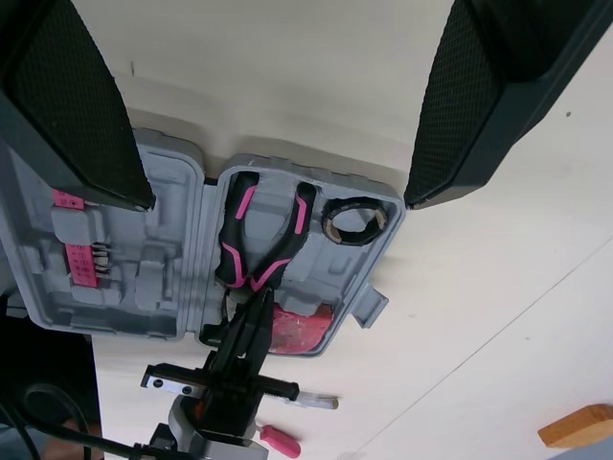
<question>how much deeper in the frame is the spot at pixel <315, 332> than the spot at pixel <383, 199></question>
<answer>~9.9 centimeters</answer>
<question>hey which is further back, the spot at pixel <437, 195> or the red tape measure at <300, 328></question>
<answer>the red tape measure at <300, 328></answer>
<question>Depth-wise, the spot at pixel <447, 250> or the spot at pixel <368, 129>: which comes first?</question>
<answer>the spot at pixel <368, 129></answer>
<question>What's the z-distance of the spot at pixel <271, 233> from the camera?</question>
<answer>~26.4 centimeters</answer>
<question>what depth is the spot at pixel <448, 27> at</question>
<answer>~7.5 centimeters</answer>
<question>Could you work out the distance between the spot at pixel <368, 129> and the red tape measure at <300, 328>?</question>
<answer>~18.2 centimeters</answer>
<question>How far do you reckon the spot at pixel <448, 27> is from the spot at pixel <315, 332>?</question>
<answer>~28.7 centimeters</answer>
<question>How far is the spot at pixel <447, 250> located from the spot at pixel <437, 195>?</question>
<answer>~23.2 centimeters</answer>
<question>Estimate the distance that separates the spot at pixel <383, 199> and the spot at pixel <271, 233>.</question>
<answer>~8.2 centimeters</answer>
